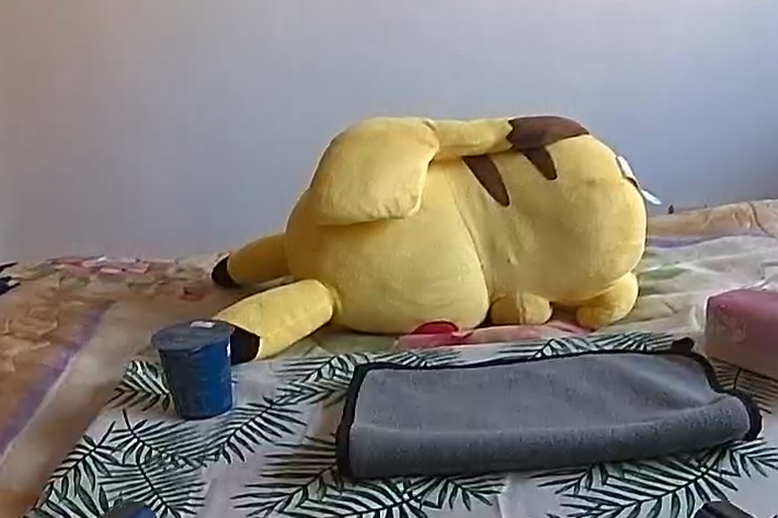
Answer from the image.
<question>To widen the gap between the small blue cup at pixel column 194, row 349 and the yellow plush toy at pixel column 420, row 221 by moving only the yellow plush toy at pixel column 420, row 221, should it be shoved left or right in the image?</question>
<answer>right</answer>
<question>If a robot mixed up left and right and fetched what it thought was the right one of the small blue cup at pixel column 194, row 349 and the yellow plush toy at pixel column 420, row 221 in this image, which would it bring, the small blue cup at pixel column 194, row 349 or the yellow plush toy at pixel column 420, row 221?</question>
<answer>the small blue cup</answer>
